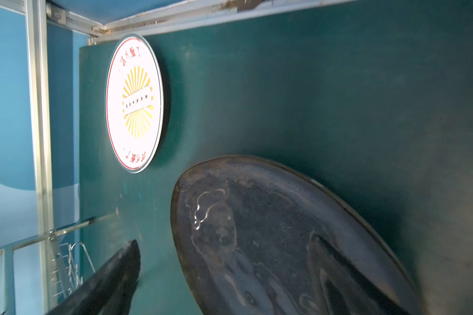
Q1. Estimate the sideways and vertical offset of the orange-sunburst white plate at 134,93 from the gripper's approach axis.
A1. 12.5cm to the left and 3.9cm up

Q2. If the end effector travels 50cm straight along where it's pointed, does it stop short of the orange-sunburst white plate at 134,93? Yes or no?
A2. no

